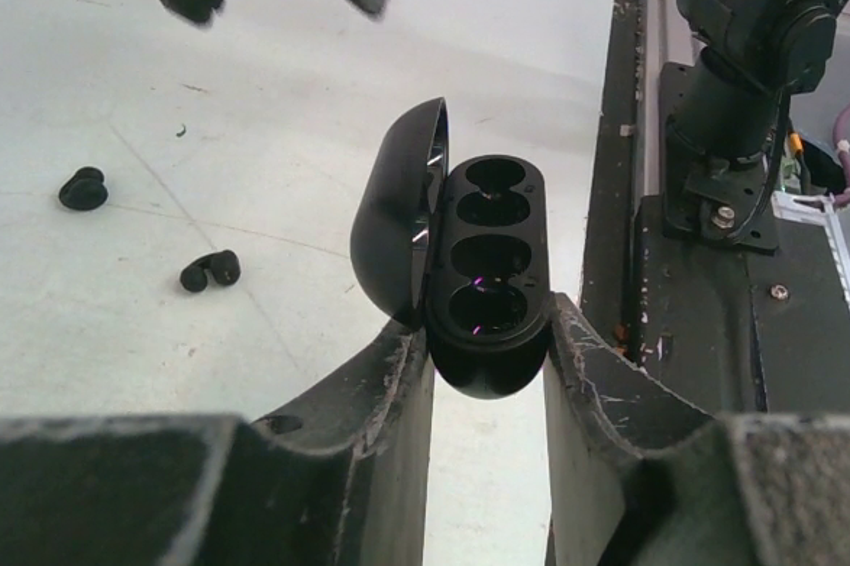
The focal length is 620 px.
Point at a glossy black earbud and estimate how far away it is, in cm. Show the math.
Pixel: (80, 194)
Endpoints: (70, 207), (103, 174)
Apparent size = √((103 − 70)² + (207 − 174)²) = 47 px
True size ≈ 2.3 cm
Depth = focal length × true size ÷ apparent size = 620 × 2.3 ÷ 47 = 30.3 cm
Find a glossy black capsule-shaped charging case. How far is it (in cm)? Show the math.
Pixel: (448, 230)
Endpoints: (368, 184), (548, 316)
Apparent size = √((548 − 368)² + (316 − 184)²) = 223 px
True size ≈ 4.4 cm
Depth = focal length × true size ÷ apparent size = 620 × 4.4 ÷ 223 = 12.2 cm
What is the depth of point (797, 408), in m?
0.296
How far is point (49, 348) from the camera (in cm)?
26.5
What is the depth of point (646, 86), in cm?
48.8
